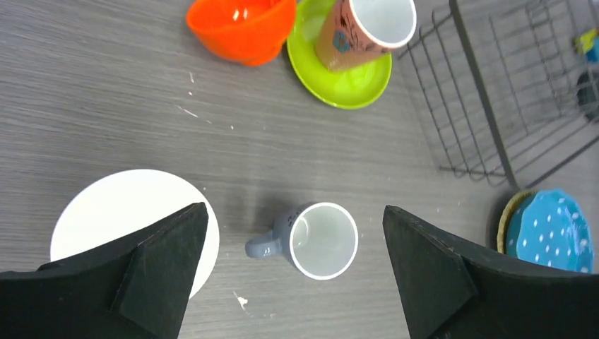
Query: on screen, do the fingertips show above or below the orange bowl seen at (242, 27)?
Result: Below.
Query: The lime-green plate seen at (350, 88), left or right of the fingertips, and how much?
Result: 7.1 centimetres right.
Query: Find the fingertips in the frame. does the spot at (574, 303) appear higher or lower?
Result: Lower.
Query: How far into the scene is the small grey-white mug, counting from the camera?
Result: 34.2 centimetres.
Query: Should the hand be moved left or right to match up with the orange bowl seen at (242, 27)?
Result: Left.
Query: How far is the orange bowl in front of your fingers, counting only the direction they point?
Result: 18.0 centimetres.
